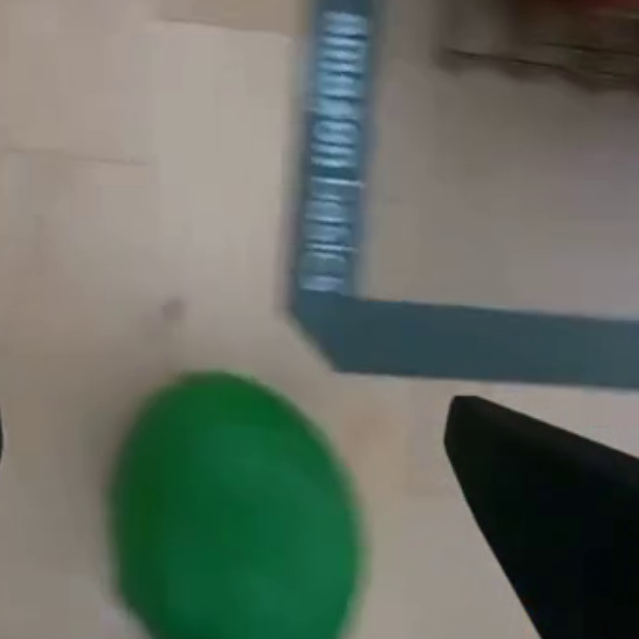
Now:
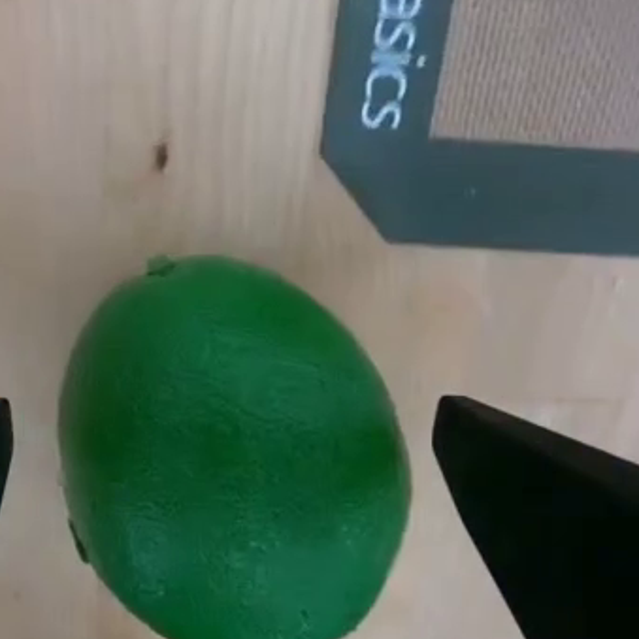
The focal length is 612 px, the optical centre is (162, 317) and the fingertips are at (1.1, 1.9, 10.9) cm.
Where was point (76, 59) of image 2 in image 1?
[115, 246]
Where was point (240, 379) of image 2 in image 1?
[243, 459]
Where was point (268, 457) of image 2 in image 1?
[264, 517]
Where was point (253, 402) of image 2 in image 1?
[251, 475]
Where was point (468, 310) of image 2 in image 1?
[398, 422]
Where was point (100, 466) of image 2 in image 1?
[137, 525]
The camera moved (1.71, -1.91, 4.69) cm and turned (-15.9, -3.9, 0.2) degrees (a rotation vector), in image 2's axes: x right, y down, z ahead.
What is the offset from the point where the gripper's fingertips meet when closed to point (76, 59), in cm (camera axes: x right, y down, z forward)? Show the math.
In image 1: (115, 246)
Lens distortion: small
Without the rotation = (115, 246) rotated by (15.9, 3.9, -0.2) degrees = (154, 64)
Shift in x = 154 − 76 = 78 px
Pixels from centre = 154 − 162 = -8 px
Depth = (focal length × move right − pixels from centre × move ahead) / shift = (612 × 1.71 − (-8) × 4.69) / 78 = (1046.52 − (-37.52)) / 78 = 1084.04 / 78 = 13.9 cm
Right of the camera = (x − centre x) × depth / focal length = (76 − 162) × 13.9 / 612 = -2.0 cm
Down from the camera = (y − centre y) × depth / focal length = (59 − 317) × 13.9 / 612 = -5.9 cm
Offset = (right, down, depth) − fingertips = (-2.0, -5.9, 13.9) − (1.1, 1.9, 10.9) = (-3.1, -7.8, 3.0) cm
Would the fingertips close on that exact spot? no
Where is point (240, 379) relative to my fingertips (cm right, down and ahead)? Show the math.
In image 1: (243, 459)
Lens distortion: small
Without the rotation = (243, 459) rotated by (15.9, 3.9, -0.2) degrees = (284, 287)
Shift in y = 287 − 379 = -92 px
Pixels from centre = 287 − 317 = -30 px
Depth = (focal length × move down − pixels from centre × move ahead) / shift = (612 × (-1.91) − (-30) × 4.69) / (-92) = (-1168.92 − (-140.7)) / (-92) = -1028.22 / (-92) = 11.2 cm
Right of the camera = (x − centre x) × depth / focal length = (240 − 162) × 11.2 / 612 = 1.4 cm
Down from the camera = (y − centre y) × depth / focal length = (379 − 317) × 11.2 / 612 = 1.1 cm
Offset = (right, down, depth) − fingertips = (1.4, 1.1, 11.2) − (1.1, 1.9, 10.9) = (0.3, -0.8, 0.3) cm
Would the fingertips close on that exact spot? maybe
